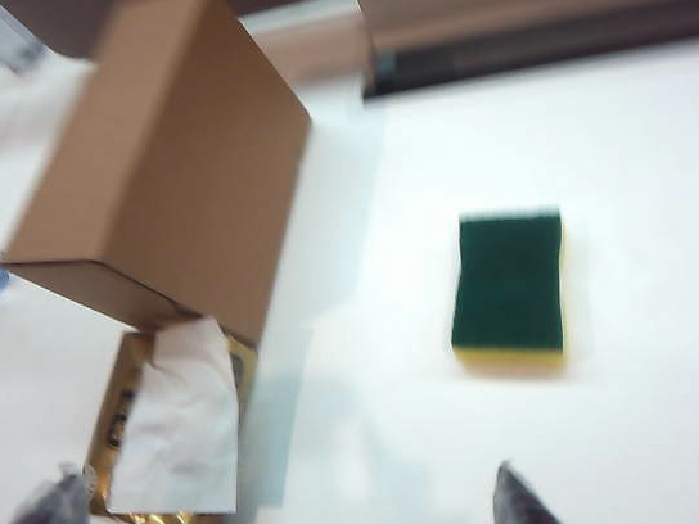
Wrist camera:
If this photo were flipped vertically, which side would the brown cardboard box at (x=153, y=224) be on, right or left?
Left
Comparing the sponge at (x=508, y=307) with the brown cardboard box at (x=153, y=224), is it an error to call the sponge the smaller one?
No
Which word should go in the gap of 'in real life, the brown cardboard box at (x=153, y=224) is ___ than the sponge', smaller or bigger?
Bigger
